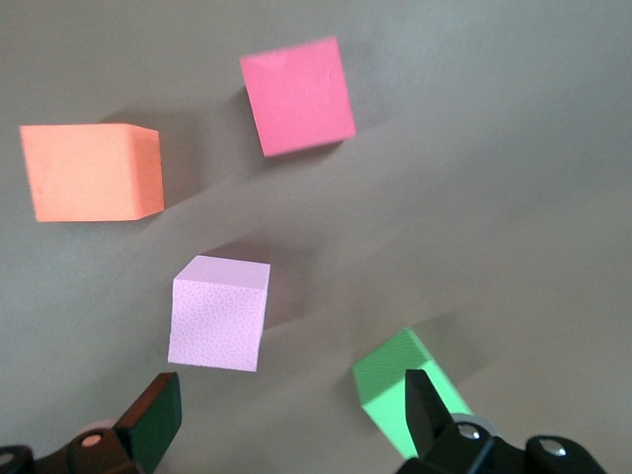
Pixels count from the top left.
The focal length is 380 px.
> With respect to the green cube at (380, 372), is the orange cube at (93, 172) on the right or the left as seen in the photo?
left
> Direction check: does moving the pink block at (294, 84) to the orange cube at (93, 172) mean going left or right in the image?
left
> Measured from the pink block at (294, 84), is the green cube at (380, 372) up or down in the camera frame?
down
> Which direction on screen, down or up, brings the pink block at (294, 84) to the orange cube at (93, 172)?
down
